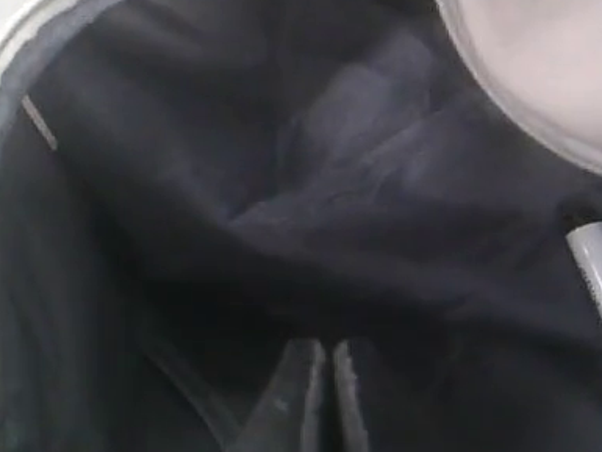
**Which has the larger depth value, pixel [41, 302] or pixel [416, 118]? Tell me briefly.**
Pixel [416, 118] is farther.

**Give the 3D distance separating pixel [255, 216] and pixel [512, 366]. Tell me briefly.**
roughly 104 millimetres

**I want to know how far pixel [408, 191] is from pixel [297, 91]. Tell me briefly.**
Approximately 56 millimetres.

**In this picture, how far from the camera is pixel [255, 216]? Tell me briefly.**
About 275 millimetres from the camera.

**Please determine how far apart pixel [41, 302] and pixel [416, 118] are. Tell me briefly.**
I get 140 millimetres.

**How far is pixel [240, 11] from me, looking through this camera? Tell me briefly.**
Close to 284 millimetres.

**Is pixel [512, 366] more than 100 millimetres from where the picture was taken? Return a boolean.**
true

